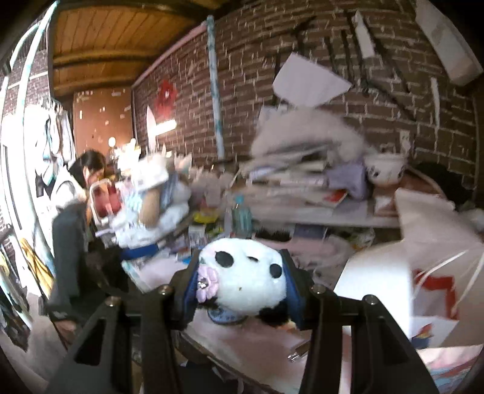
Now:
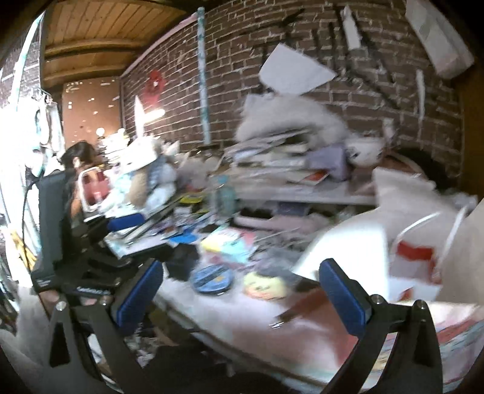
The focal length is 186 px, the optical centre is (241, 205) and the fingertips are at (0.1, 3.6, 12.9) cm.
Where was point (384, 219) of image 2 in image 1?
[409, 252]
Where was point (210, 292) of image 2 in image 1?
[226, 322]
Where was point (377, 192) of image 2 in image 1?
[400, 220]
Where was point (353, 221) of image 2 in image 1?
[379, 255]
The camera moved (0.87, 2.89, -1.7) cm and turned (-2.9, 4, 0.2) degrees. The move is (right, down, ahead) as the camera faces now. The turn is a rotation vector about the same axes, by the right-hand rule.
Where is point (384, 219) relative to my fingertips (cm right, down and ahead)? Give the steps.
Same point in image 1: (409, 252)
Lens distortion: too large to triangulate
Depth ≈ 16.4 cm
Right of the camera ≈ 16.1 cm
Down from the camera ≈ 1.5 cm
From the fingertips = (right, down, depth) − fingertips = (16.1, 1.5, 16.4) − (0.1, 3.6, 12.9) = (16.0, -2.1, 3.5) cm
Is that point where the fingertips would close? no
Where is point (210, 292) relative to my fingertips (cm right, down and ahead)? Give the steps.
Same point in image 1: (226, 322)
Lens distortion: too large to triangulate
Depth ≈ 25.2 cm
Right of the camera ≈ -4.6 cm
Down from the camera ≈ 12.8 cm
From the fingertips = (right, down, depth) − fingertips = (-4.6, 12.8, 25.2) − (0.1, 3.6, 12.9) = (-4.7, 9.2, 12.3) cm
Is that point where the fingertips would close? no
